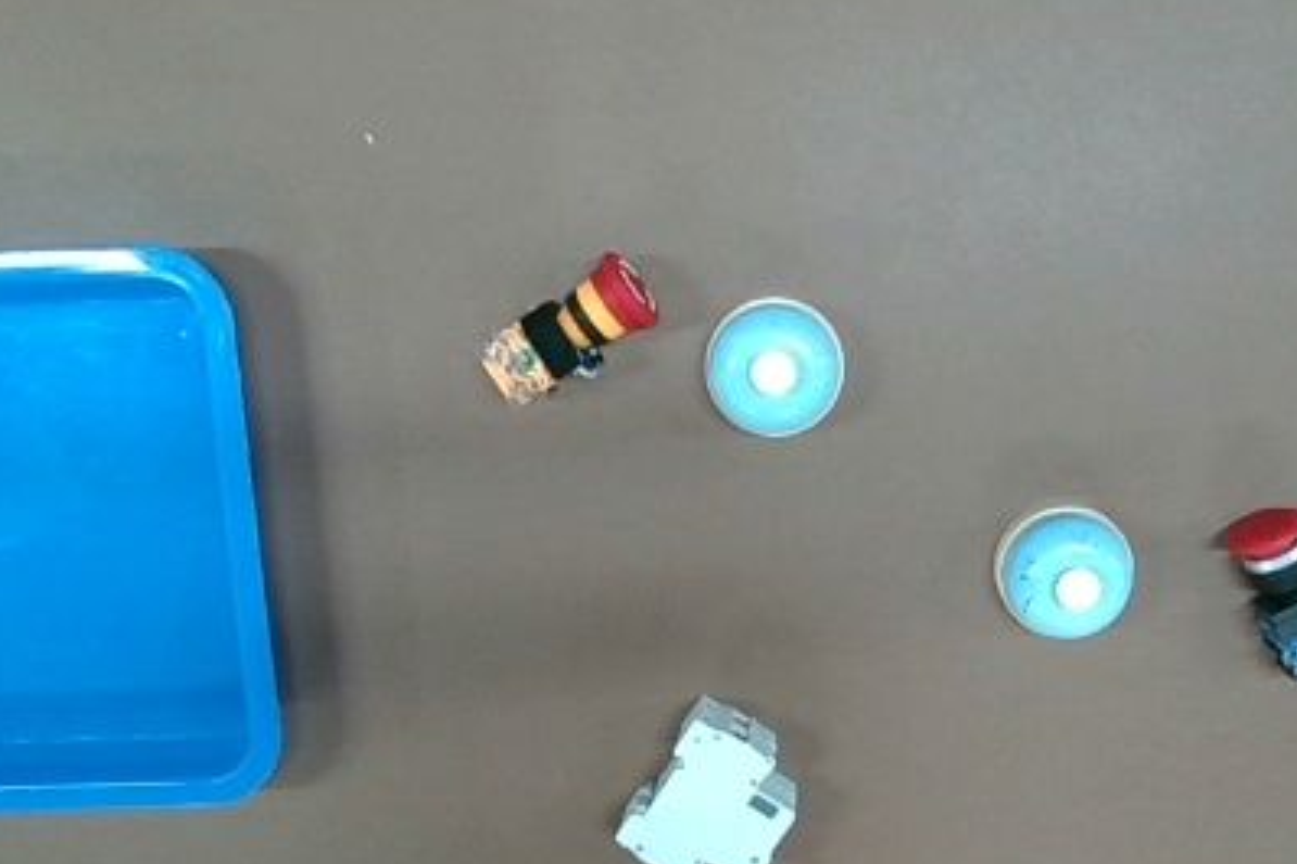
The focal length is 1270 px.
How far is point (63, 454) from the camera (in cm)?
59.8
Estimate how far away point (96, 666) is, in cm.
61.7
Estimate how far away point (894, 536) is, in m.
0.60
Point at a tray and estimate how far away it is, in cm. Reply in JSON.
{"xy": [17, 611], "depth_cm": 61.2}
